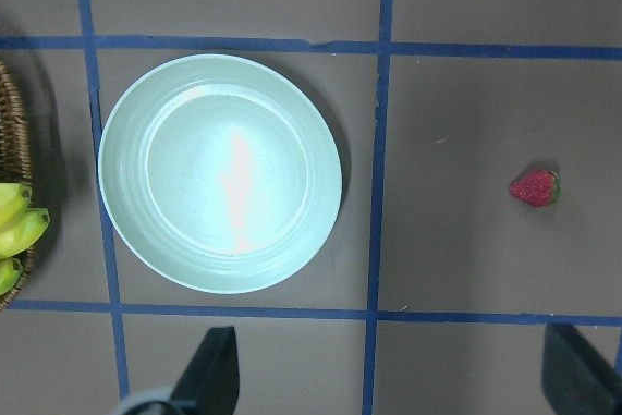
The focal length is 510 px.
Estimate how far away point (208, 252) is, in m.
0.45
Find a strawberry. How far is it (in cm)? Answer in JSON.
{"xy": [536, 188], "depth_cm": 41.1}
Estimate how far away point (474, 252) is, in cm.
45.3
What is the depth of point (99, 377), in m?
0.49
